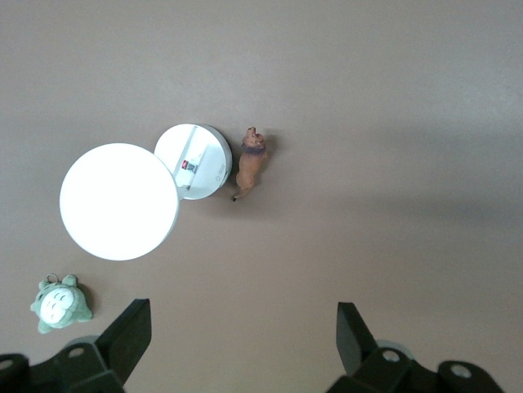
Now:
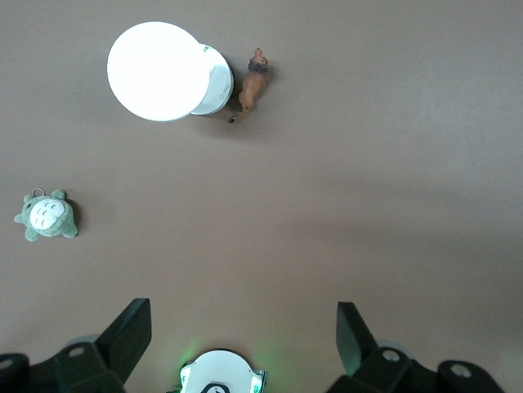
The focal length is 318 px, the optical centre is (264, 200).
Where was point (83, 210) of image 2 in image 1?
[95, 293]
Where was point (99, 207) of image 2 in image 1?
[109, 291]
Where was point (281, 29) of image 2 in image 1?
[280, 92]
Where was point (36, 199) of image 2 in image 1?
[48, 288]
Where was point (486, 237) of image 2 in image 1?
out of view
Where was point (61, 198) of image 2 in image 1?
[72, 285]
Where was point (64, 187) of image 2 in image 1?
[75, 271]
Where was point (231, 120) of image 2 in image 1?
[233, 199]
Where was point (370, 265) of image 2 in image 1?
[412, 350]
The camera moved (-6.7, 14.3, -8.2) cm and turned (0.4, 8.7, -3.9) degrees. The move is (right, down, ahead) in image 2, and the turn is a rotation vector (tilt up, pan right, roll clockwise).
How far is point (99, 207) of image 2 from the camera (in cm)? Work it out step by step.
Same point in image 1: (109, 291)
Lens distortion: small
Without the rotation = (109, 291) rotated by (-0.4, -8.7, 3.9) degrees = (37, 289)
Disparity in y = 289 - 207 = 82 px
Pixels from centre = 289 - 200 = 89 px
Depth = (focal length * move down - pixels from centre * move ahead) / disparity = (318 * 14.3 - 89 * (-8.2)) / 82 = (4547.4 - (-729.8)) / 82 = 5277.2 / 82 = 64.4 cm
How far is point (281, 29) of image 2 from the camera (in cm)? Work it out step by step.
Same point in image 1: (280, 92)
Lens distortion: small
Without the rotation = (280, 92) rotated by (-0.4, -8.7, 3.9) degrees = (239, 94)
Disparity in y = 94 - 29 = 65 px
Pixels from centre = 94 - 200 = -106 px
Depth = (focal length * move down - pixels from centre * move ahead) / disparity = (318 * 14.3 - (-106) * (-8.2)) / 65 = (4547.4 - 869.2) / 65 = 3678.2 / 65 = 56.6 cm
